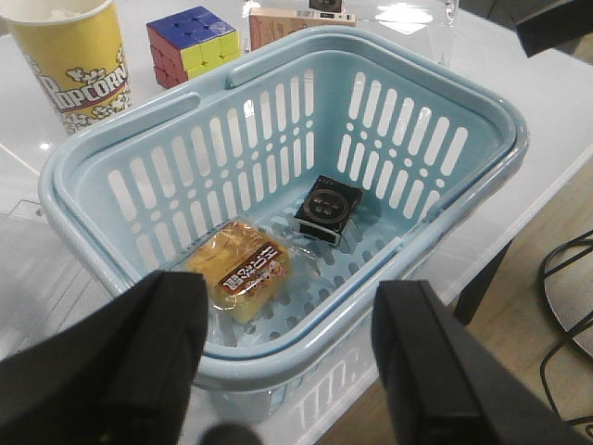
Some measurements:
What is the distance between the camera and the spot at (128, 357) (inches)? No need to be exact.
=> I'd say 3 inches.
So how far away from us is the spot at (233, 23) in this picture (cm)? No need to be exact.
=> Maybe 81 centimeters.
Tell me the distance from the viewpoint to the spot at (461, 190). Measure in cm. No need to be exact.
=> Depth: 30 centimeters.
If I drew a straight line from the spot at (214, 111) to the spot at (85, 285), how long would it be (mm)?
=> Estimated: 224 millimeters.
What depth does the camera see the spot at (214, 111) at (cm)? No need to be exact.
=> It's roughly 39 centimeters from the lens.
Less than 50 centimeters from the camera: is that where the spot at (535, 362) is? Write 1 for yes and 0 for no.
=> 0
